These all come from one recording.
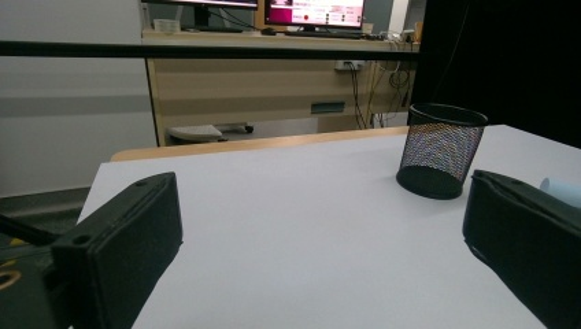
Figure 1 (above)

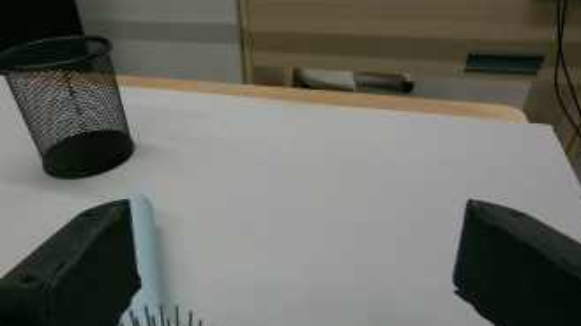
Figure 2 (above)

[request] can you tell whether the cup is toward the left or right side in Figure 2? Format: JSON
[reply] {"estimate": "left"}
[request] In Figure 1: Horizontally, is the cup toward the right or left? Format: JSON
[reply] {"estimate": "right"}
